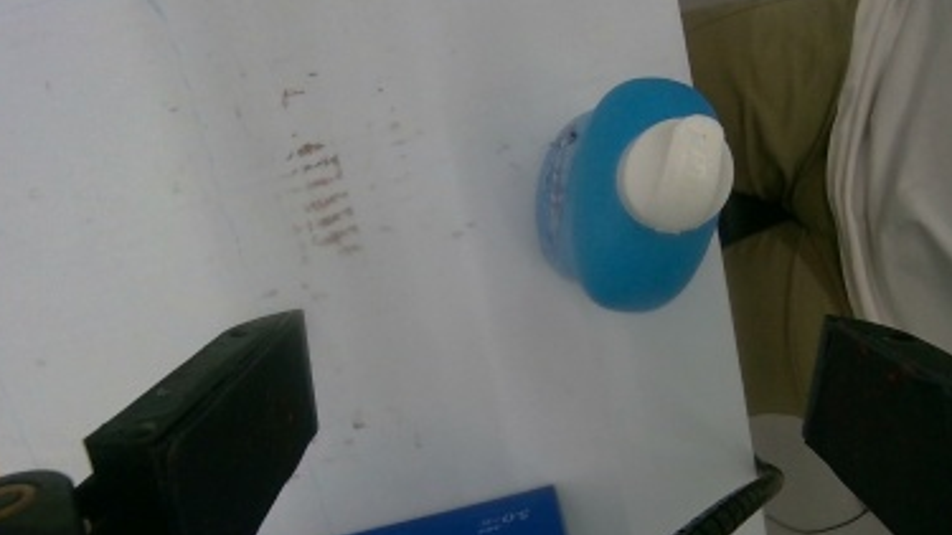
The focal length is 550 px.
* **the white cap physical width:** 3.2 centimetres.
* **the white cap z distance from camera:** 15.5 centimetres.
